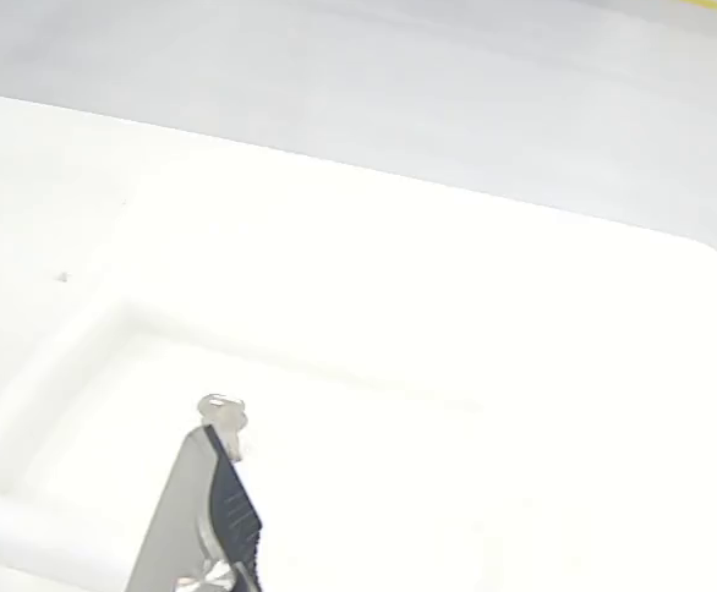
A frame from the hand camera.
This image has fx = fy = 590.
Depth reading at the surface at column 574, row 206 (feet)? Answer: 4.9 feet
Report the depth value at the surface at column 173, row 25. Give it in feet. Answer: 6.9 feet
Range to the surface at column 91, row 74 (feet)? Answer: 6.2 feet
